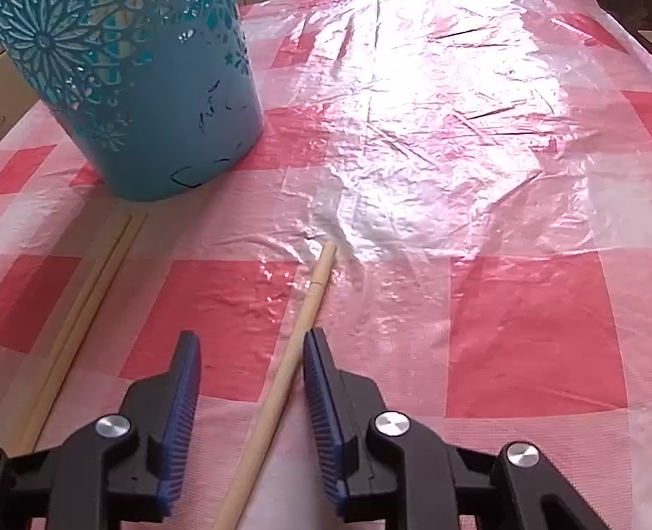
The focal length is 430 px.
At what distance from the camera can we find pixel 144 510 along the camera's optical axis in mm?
65

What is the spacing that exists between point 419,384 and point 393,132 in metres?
0.126

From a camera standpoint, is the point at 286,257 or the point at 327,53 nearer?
the point at 286,257

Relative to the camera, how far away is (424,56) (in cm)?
24.5

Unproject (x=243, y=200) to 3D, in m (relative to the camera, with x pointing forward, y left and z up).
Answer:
(0.191, 0.037, 0.029)

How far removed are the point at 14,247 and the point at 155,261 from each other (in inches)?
4.42

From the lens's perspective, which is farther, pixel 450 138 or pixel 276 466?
pixel 450 138

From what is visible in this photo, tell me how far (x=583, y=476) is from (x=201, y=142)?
7.72 inches

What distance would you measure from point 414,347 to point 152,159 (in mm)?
141

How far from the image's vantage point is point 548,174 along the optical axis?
161 mm

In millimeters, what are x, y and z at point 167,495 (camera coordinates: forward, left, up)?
(68, 28, -44)

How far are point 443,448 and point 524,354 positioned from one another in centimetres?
5.5

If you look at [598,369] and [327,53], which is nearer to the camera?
[598,369]

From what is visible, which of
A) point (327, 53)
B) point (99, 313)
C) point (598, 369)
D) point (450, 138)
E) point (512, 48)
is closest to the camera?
point (598, 369)

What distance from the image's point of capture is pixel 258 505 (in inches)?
4.06

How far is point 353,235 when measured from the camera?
6.43 inches

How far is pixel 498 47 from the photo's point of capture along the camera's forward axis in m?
0.237

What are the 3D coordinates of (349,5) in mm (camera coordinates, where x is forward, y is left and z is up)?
(329, -28, 223)

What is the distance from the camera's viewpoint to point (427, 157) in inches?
7.23

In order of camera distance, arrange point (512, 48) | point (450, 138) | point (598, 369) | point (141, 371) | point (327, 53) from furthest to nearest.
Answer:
point (327, 53) → point (512, 48) → point (450, 138) → point (141, 371) → point (598, 369)

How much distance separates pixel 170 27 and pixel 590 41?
10.43 inches

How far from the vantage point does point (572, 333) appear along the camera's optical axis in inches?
4.59

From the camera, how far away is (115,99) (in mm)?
155
